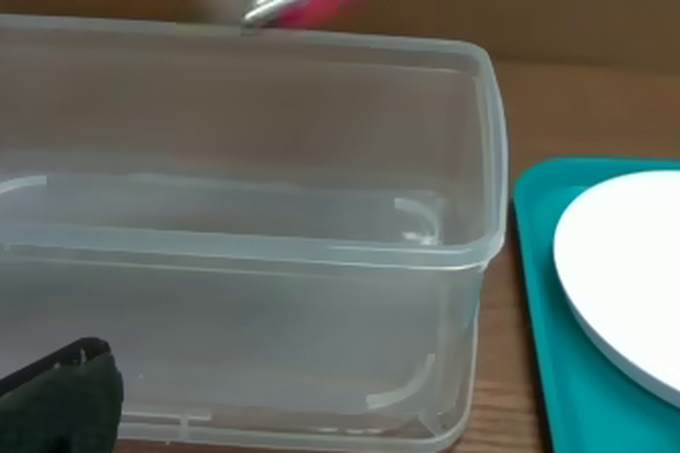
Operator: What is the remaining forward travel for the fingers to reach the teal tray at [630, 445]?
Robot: 117 millimetres.
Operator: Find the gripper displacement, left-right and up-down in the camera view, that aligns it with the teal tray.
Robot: Right by 80 millimetres, down by 159 millimetres.
